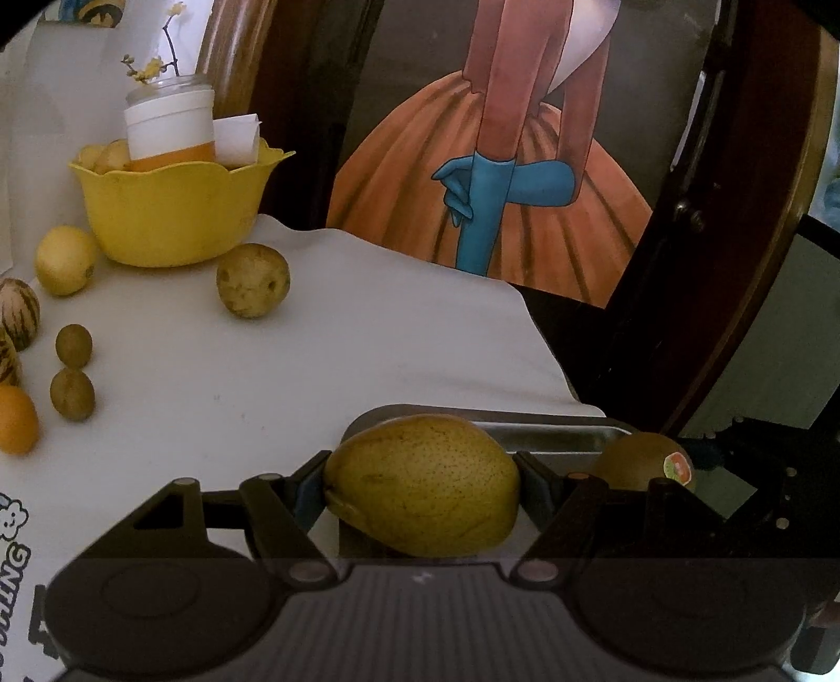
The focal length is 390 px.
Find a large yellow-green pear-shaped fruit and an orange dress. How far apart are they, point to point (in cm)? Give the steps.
Large yellow-green pear-shaped fruit: at (427, 484), depth ≈ 12.0 cm
Orange dress: at (576, 249), depth ≈ 69.3 cm
Offset across the image ≈ 39.3 cm
Depth offset = 69.3 - 12.0 = 57.3 cm
Distance = sqrt(offset across the image^2 + depth offset^2) = sqrt(39.3^2 + 57.3^2) = 69.5 cm
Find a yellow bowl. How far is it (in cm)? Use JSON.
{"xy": [179, 214], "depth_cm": 23.2}
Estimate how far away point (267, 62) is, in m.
0.32
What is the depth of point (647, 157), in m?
0.58
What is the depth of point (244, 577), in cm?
5.5
